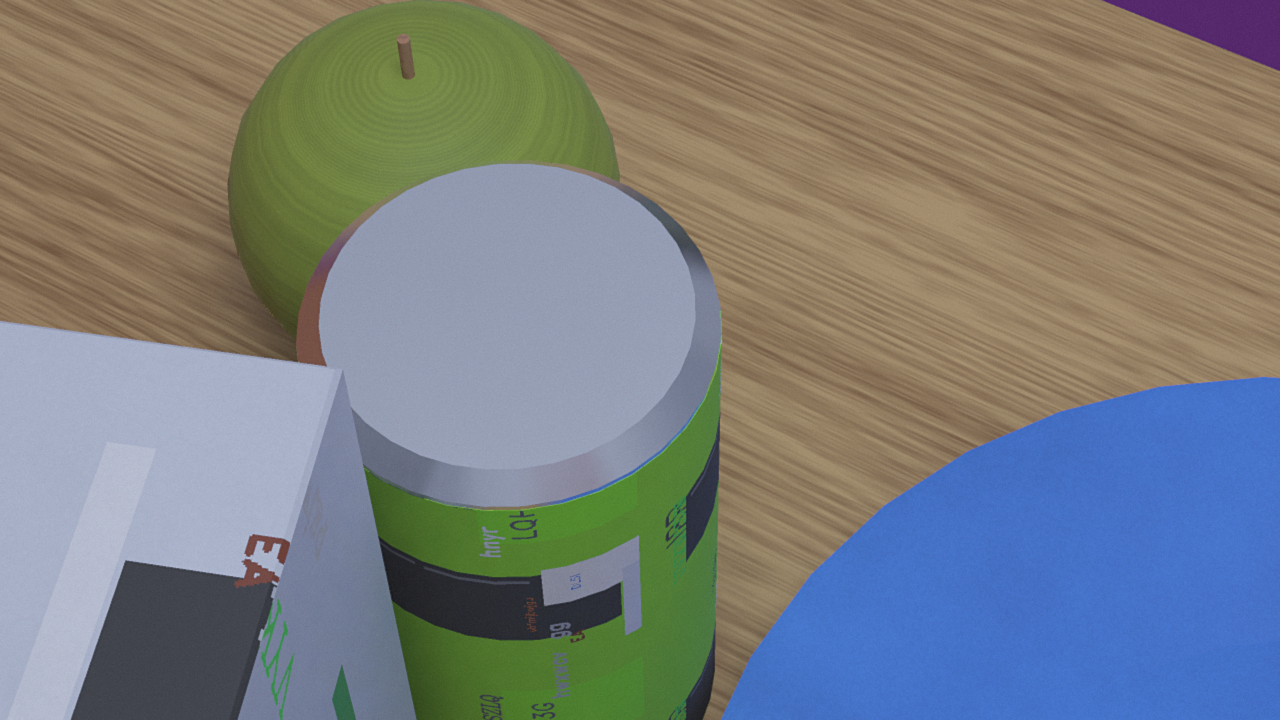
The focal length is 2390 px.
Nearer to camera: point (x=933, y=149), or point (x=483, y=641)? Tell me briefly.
Point (x=483, y=641) is the nearer one.
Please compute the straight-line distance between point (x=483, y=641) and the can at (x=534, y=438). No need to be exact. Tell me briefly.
5 centimeters
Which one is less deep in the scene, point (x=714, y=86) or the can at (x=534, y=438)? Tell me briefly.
The can at (x=534, y=438), it seems.
